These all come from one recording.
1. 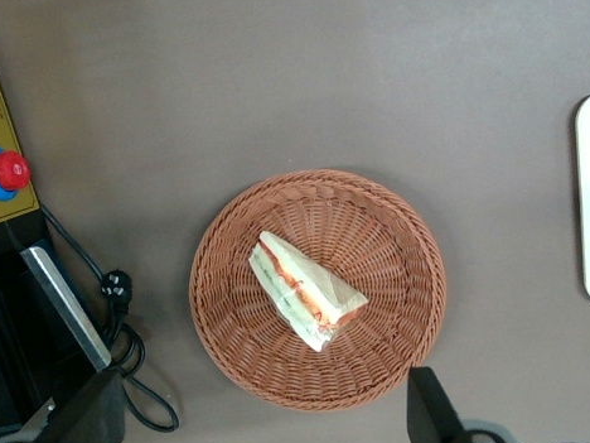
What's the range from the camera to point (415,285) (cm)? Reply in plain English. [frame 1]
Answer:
Seen from the camera, point (415,285) lies at a depth of 57.9cm.
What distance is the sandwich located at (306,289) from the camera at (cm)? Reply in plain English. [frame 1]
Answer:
The sandwich located at (306,289) has a depth from the camera of 51.0cm.
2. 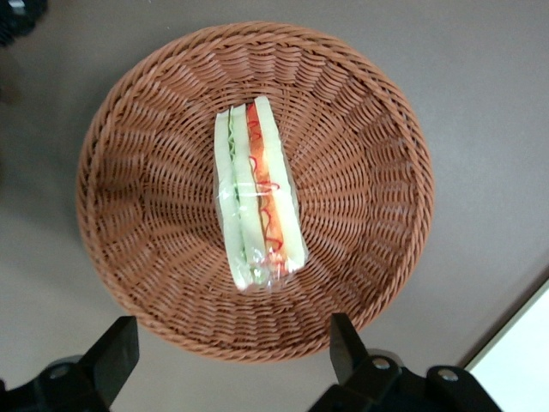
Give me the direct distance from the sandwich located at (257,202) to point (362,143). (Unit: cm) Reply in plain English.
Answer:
The sandwich located at (257,202) and point (362,143) sit about 13.1cm from each other.
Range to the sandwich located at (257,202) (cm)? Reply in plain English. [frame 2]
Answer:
Along the camera's viewing axis, the sandwich located at (257,202) is 22.8cm out.
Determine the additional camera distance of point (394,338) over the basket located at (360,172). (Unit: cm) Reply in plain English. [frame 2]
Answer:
The front-to-back separation from the basket located at (360,172) back to point (394,338) is 8.2cm.
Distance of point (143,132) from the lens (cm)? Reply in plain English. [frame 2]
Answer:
The distance between the lens and point (143,132) is 27.6cm.
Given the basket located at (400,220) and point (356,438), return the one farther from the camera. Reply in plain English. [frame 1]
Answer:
Between the basket located at (400,220) and point (356,438), the one lying at greater depth is point (356,438).
